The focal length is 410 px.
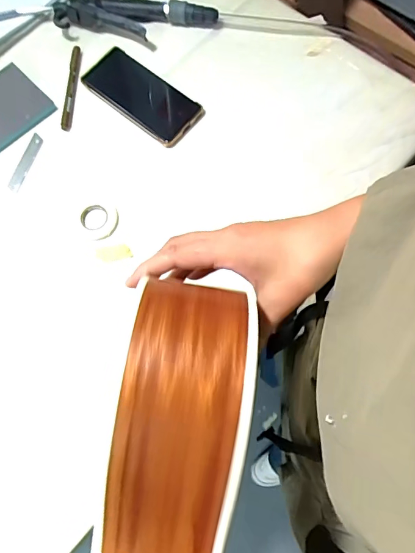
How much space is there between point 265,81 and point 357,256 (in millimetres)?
408

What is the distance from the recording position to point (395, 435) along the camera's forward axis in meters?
0.196

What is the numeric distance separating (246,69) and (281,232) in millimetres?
398

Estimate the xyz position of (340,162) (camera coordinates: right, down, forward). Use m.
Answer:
(0.177, -0.153, 0.549)

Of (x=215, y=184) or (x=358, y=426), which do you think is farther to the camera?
(x=215, y=184)

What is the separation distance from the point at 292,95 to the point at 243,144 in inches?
3.72

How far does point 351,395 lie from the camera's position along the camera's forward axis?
0.238 meters

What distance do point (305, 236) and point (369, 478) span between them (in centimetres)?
14.5

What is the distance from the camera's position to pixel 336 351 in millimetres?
262

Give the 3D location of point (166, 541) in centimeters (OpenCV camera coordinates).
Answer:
(-2.1, 13.6, 21.0)

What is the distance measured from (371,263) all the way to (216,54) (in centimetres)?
46.9

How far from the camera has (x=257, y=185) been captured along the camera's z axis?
550mm

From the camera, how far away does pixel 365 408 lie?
8.81 inches

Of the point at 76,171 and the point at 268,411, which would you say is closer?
the point at 76,171

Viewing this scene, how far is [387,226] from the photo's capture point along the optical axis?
0.230 metres

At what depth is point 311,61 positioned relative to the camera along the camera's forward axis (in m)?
0.584

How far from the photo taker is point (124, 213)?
0.520m

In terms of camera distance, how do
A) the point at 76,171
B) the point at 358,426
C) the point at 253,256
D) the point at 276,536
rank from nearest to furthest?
1. the point at 358,426
2. the point at 253,256
3. the point at 76,171
4. the point at 276,536

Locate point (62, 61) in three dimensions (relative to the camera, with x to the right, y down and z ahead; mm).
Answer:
(-207, -306, 586)

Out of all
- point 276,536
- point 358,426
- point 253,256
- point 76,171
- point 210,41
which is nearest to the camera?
point 358,426

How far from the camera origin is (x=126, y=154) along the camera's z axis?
0.543 m

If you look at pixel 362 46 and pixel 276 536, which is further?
pixel 276 536

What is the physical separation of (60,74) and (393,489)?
2.022ft
